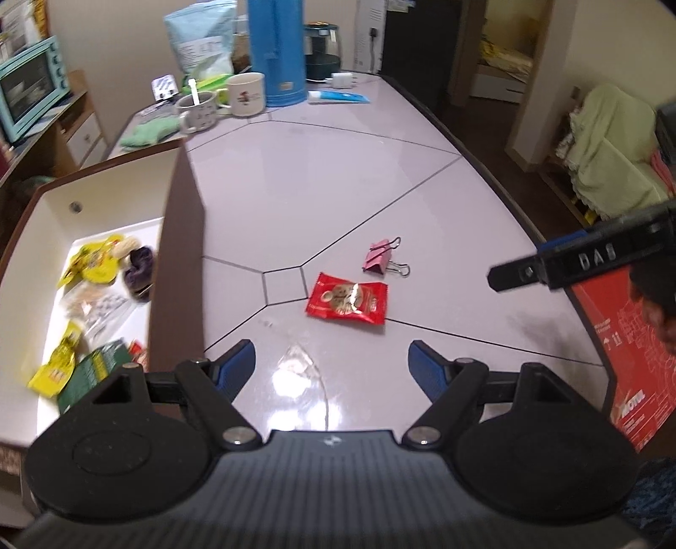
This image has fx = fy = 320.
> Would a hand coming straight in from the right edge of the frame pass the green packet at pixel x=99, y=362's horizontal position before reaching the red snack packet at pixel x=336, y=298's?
No.
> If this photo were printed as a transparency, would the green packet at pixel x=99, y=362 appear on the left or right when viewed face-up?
Left.
